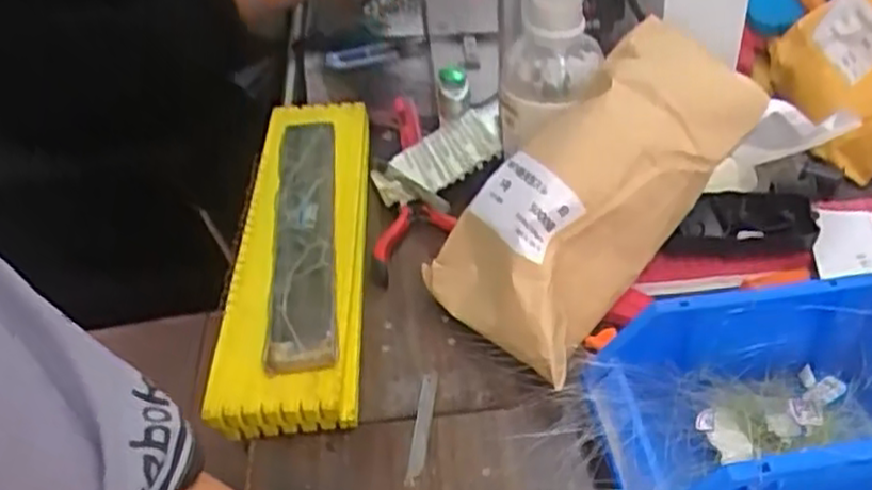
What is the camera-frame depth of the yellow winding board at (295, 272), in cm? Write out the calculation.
Edges: (293, 105), (280, 435)
Actual span across the line of sight: about 24.5 cm
Span in pixels = sqrt((293 - 280)^2 + (435 - 105)^2) = 330 px
Focal length: about 790 px
Distance from the camera = focal length * actual span / span in pixels = 790 * 24.5 / 330 = 58.7 cm
